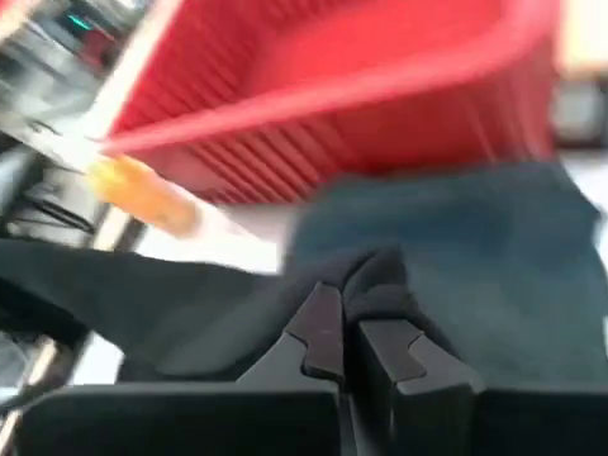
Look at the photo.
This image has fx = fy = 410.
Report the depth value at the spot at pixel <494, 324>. About 358 millimeters.
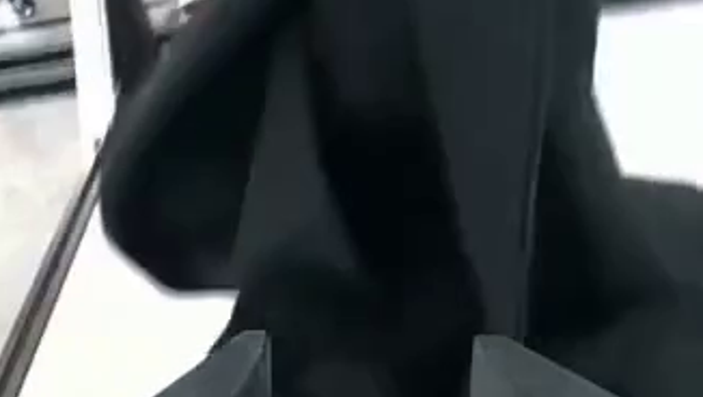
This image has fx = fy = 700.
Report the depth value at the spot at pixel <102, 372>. About 364 millimeters.
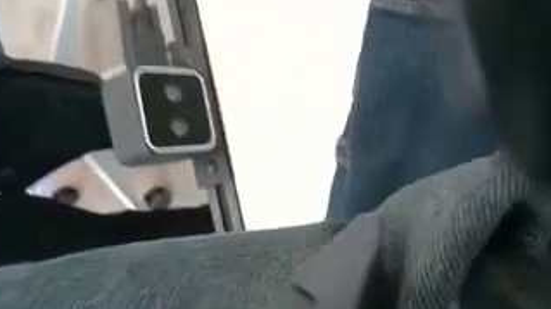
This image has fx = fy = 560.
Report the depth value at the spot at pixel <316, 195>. About 295 millimeters.
